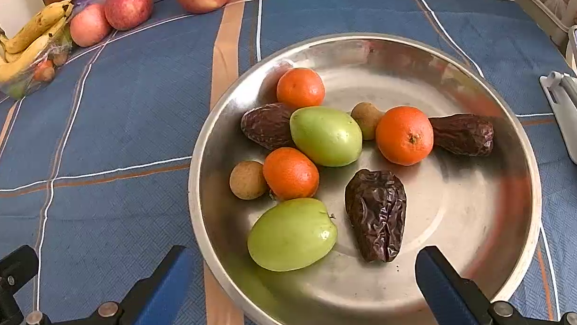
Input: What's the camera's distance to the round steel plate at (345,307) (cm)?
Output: 15.6
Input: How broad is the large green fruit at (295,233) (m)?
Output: 0.048
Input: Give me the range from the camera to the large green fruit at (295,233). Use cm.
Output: 14.9
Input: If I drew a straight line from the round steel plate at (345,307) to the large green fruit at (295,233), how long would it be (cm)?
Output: 5.7
